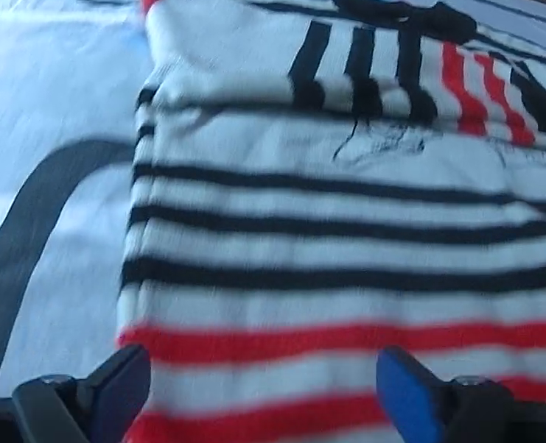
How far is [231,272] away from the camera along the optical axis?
9.08 inches

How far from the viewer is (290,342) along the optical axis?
21.0 centimetres

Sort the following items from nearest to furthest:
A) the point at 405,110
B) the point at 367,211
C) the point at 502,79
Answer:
the point at 367,211
the point at 405,110
the point at 502,79

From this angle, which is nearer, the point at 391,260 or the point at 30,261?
the point at 30,261

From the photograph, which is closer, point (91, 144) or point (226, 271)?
point (226, 271)

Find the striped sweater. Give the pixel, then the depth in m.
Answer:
(397, 227), 0.273 m

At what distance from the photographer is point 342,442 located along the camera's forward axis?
7.15 inches

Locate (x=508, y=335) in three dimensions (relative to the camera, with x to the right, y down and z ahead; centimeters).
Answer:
(10.8, 5.2, 23.1)

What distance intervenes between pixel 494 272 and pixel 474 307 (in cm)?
2.8

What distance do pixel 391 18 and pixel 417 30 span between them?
0.031 m

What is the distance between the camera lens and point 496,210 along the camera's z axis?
0.981ft

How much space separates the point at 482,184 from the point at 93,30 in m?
0.301

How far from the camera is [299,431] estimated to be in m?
0.182

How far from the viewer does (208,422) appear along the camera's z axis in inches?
7.04

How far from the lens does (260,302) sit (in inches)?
8.74

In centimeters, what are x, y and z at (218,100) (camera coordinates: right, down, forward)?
(-3.3, -7.3, 32.2)

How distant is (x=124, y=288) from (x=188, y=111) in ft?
0.449

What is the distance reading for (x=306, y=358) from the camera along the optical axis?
0.675 feet
